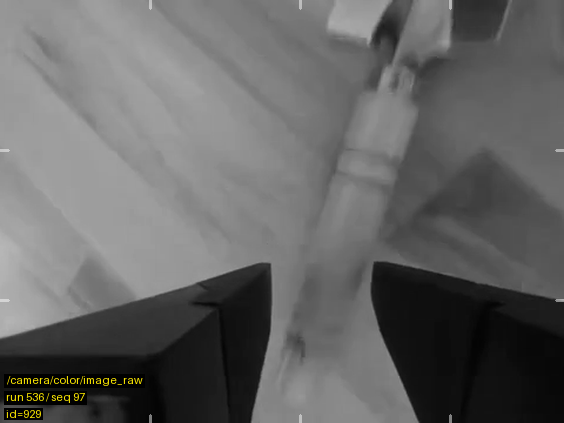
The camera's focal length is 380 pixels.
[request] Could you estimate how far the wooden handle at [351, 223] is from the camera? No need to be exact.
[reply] 11 centimeters.
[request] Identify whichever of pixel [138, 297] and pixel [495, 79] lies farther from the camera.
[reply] Pixel [138, 297].
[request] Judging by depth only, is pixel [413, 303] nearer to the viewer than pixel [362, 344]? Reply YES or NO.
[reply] YES.
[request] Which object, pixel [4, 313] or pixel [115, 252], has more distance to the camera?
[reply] Pixel [4, 313].
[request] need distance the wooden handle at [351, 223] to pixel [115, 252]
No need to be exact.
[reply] 11 centimeters.
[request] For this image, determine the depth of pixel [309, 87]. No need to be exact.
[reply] 12 centimeters.
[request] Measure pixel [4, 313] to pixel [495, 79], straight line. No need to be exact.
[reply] 24 centimeters.
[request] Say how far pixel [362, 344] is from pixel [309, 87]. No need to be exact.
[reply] 9 centimeters.
